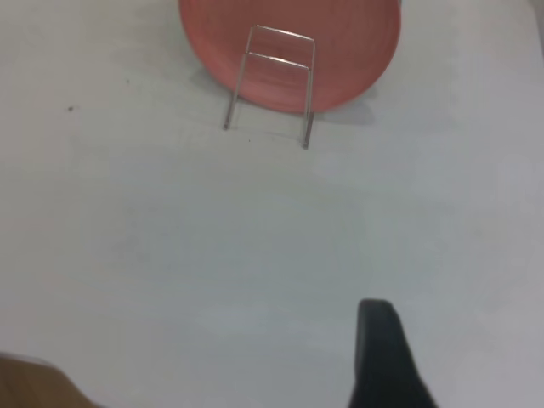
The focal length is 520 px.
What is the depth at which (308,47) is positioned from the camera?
0.504 meters

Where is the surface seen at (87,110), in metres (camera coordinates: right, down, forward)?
(-0.181, -0.098, 0.522)

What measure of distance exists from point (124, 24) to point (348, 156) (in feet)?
0.971

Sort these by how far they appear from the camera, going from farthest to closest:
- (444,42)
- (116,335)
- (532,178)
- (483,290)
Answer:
(444,42) → (532,178) → (483,290) → (116,335)

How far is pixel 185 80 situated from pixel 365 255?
0.874 feet

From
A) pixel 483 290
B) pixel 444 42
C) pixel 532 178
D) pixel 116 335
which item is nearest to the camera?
pixel 116 335

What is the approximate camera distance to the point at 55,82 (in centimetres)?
53.6

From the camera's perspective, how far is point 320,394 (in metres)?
0.406

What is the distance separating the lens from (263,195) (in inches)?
19.42

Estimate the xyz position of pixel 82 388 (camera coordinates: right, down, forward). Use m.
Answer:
(-0.138, 0.134, 0.390)

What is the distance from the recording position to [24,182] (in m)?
0.473

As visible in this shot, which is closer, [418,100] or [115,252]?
[115,252]

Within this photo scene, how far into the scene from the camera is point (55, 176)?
1.574 feet

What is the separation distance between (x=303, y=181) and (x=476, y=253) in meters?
0.175

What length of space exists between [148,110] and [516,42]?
0.458m

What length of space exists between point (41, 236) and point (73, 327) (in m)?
0.089

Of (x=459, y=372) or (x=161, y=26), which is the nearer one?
(x=459, y=372)

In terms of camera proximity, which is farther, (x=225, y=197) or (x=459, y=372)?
(x=225, y=197)

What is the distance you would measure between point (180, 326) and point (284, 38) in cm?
28.7

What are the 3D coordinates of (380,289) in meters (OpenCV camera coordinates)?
(0.100, 0.072, 0.457)

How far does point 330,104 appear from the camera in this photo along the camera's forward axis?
52.7cm

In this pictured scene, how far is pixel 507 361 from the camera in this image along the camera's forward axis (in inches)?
17.18

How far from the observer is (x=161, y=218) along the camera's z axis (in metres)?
0.470
